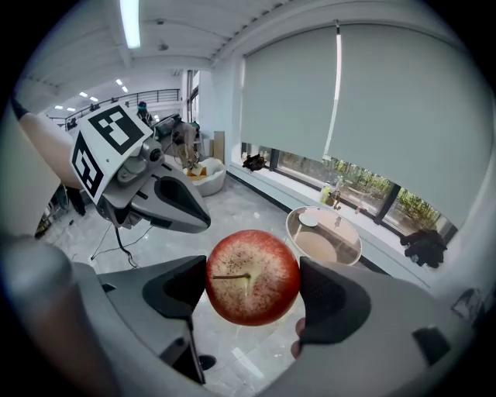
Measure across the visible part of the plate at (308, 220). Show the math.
True size ≈ 16.8 cm
Opposite edges: (298, 216), (317, 223)
Size in the image = √((317 - 298)² + (223 - 216)²) = 20 px
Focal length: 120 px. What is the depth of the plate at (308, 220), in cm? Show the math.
Distance from the camera = focal length · true size / size in the image = 120 · 16.8 / 20 = 100.8 cm
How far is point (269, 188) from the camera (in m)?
1.987
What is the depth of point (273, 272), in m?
0.061
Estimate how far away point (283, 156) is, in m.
2.095
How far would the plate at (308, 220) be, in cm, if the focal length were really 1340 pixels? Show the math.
Distance from the camera = focal length · true size / size in the image = 1340 · 16.8 / 20 = 1125.6 cm
